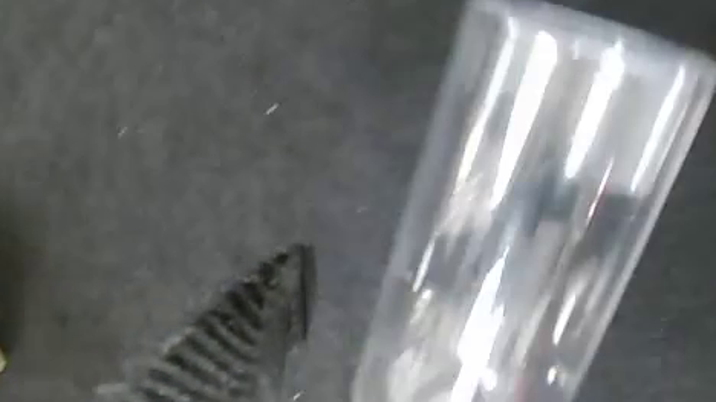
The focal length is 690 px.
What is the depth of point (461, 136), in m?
0.162
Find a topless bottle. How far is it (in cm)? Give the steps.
Location: (530, 259)
Edges: (392, 250), (610, 316)
Span in pixels = sqrt((610 - 392)^2 + (316 - 250)^2) = 228 px
Real span: about 5.4 cm
Depth = focal length * real span / span in pixels = 690 * 5.4 / 228 = 16.3 cm
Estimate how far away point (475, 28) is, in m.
0.158
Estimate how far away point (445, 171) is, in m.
0.165
